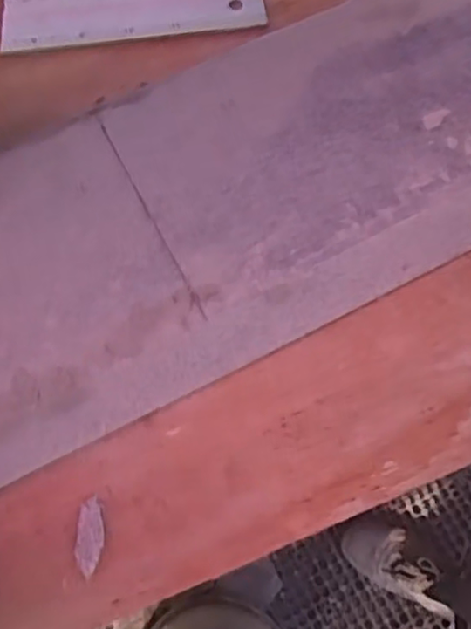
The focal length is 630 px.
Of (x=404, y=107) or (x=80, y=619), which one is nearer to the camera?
(x=80, y=619)

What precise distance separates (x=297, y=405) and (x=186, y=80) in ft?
0.522

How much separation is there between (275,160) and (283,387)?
0.102m

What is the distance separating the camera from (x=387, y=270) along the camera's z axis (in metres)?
0.286

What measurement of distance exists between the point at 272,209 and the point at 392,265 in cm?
5.9

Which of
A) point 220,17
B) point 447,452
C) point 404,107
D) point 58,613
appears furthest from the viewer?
point 220,17

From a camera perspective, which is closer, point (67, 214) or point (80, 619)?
point (80, 619)

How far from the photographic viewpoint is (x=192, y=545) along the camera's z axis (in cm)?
25.3

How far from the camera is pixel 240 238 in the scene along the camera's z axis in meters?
0.276

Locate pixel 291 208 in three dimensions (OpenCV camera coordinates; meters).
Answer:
(0.025, -0.047, 0.282)

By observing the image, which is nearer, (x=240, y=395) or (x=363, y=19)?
(x=240, y=395)

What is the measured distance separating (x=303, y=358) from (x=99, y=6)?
8.62 inches

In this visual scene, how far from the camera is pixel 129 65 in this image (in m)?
0.324

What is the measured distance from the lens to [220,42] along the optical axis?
0.331 m

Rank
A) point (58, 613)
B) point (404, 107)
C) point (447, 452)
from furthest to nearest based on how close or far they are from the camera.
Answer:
point (404, 107) → point (447, 452) → point (58, 613)

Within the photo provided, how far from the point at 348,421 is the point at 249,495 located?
0.173 ft

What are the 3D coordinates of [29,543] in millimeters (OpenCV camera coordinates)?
(-83, 91, 252)

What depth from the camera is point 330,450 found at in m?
0.269

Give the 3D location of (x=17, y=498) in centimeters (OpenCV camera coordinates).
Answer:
(-8.9, 7.5, 25.6)

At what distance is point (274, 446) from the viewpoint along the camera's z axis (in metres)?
0.268

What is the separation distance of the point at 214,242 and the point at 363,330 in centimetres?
7.7

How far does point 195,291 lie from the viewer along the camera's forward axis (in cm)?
26.6

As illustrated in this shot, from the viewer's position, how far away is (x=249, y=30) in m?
0.334
